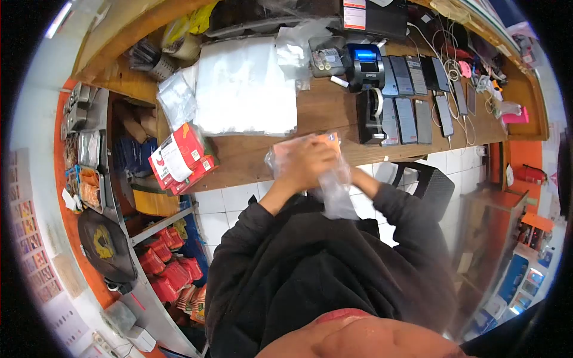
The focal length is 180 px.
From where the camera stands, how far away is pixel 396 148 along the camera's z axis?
0.551 m

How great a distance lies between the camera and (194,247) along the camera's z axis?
4.325 feet

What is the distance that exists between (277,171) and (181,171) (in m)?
0.263

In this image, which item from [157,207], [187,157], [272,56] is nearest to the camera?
[187,157]

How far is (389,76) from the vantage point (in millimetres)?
513

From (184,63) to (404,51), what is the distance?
84.2 cm

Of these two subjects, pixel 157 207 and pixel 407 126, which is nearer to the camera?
pixel 407 126

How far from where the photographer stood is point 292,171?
377 mm

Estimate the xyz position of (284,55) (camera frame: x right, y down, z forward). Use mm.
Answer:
(-20, -359, 474)

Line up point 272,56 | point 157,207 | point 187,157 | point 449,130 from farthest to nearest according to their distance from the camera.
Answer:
point 157,207, point 449,130, point 272,56, point 187,157

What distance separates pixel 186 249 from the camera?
1.287 m

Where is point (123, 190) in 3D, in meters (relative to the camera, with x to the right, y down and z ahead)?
(-1.472, 0.144, 1.106)

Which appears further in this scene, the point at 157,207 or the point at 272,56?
the point at 157,207

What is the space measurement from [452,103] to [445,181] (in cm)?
57.5

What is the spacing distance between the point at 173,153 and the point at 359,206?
60.6 cm

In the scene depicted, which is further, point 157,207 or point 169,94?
point 157,207

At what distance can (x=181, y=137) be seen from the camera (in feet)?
1.385

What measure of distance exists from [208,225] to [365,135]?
1438mm

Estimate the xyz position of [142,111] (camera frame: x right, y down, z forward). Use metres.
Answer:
(-1.097, -0.461, 0.961)

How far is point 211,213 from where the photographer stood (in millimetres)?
1511

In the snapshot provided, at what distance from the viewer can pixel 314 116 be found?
0.545 m

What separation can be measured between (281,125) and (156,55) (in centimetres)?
50.0

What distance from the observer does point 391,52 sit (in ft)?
1.631
